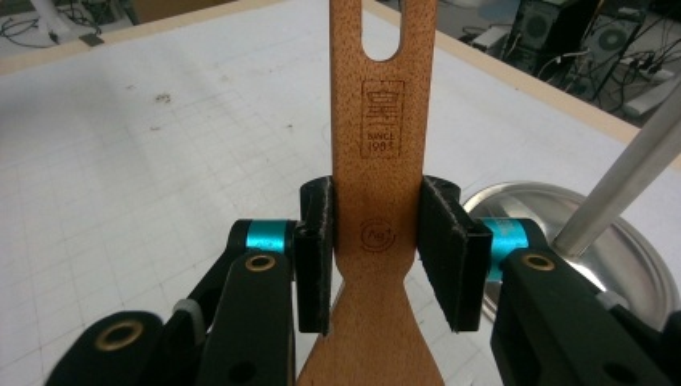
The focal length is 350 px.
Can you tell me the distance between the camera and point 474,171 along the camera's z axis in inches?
12.12

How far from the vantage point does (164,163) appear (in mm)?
318

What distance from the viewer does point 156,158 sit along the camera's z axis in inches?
12.66

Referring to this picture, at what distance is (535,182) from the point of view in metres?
0.296

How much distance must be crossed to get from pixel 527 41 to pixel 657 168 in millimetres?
1574

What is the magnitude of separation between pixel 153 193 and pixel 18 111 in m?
0.227

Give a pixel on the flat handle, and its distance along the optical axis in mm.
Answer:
(378, 161), 91 mm

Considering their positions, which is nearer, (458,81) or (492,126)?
(492,126)

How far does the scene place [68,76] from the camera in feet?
1.396

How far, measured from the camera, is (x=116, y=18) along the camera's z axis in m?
1.839

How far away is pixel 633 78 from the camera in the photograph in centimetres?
162.7

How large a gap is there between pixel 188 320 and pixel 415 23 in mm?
81

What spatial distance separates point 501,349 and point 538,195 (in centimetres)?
25.2

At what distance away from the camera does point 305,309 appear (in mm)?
74

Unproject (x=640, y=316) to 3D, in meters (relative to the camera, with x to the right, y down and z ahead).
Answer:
(0.183, 0.075, 0.212)

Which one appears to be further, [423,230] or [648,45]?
[648,45]

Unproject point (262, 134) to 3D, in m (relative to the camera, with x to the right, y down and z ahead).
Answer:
(-0.077, -0.057, 0.344)

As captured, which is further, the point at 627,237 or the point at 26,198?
the point at 26,198
